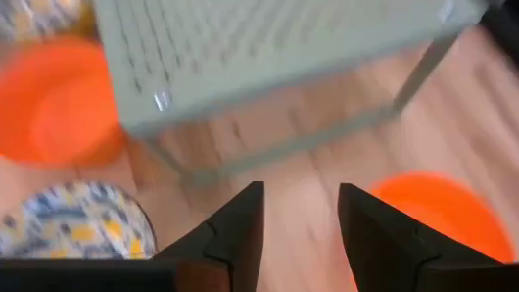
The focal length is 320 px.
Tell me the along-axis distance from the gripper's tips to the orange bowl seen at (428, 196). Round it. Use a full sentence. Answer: The approach-axis offset between the TCP and the orange bowl seen at (428, 196) is 6 inches.
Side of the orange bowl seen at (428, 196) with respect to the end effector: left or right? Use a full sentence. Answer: The side of the gripper that the orange bowl seen at (428, 196) is on is the right.
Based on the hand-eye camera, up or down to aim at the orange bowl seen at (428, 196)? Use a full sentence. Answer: Going by the hand-eye camera, the hand must shift toward the orange bowl seen at (428, 196) down.
